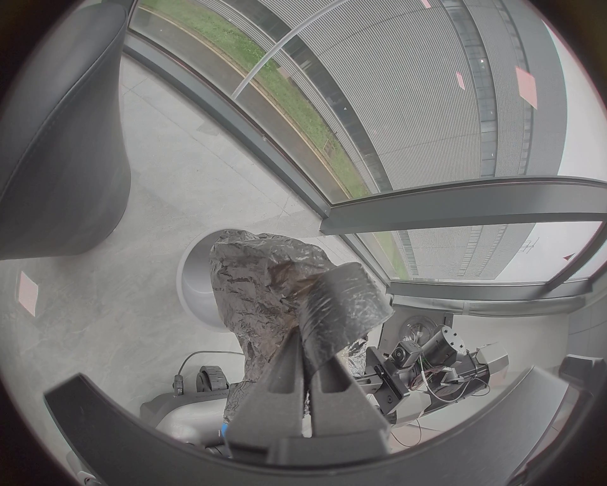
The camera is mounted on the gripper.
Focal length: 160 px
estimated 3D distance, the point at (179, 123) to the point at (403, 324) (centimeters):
247
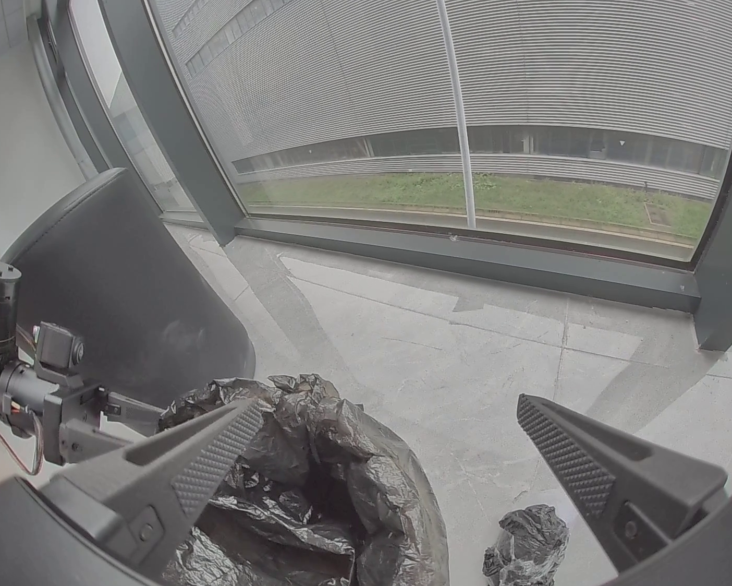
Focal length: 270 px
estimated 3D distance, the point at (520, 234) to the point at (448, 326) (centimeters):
25
